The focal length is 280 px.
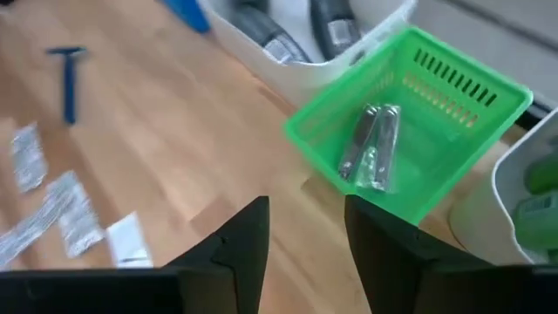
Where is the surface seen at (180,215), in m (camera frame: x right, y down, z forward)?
(-0.092, 0.052, 0.251)

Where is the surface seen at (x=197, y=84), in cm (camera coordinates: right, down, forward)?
(-9.7, -8.1, 31.6)

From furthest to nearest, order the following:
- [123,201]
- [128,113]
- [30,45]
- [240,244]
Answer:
[30,45], [128,113], [123,201], [240,244]

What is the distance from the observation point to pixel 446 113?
0.256 metres

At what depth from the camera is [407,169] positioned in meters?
0.248

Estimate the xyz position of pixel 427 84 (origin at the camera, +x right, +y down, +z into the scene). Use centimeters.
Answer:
(12.9, -6.5, 25.3)

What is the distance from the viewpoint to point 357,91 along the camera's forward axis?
24.5 centimetres

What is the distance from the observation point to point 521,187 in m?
0.226

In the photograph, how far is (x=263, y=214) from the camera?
8.8 centimetres

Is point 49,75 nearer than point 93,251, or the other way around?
point 93,251

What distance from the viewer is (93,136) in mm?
298

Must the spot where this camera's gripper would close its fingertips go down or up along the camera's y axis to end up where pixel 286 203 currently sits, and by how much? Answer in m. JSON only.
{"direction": "down", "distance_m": 0.022}

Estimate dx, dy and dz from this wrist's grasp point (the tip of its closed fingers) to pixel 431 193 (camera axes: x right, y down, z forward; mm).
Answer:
(90, 7, 85)

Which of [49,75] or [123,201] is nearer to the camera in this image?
[123,201]

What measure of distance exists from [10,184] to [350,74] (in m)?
0.345

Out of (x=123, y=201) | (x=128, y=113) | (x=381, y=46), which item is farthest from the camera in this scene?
(x=128, y=113)

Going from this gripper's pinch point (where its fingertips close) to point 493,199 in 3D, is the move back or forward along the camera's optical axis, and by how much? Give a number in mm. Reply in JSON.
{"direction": "forward", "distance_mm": 59}

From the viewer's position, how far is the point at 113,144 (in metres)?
0.292

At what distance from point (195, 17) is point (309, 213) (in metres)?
0.263

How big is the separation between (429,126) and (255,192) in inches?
6.80

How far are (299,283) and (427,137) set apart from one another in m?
0.172

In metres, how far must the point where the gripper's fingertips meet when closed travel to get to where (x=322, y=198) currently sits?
0.139

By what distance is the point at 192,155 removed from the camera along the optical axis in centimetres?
27.6

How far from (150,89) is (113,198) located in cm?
12.9

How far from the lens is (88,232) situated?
0.249 meters

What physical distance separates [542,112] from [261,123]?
25.2cm
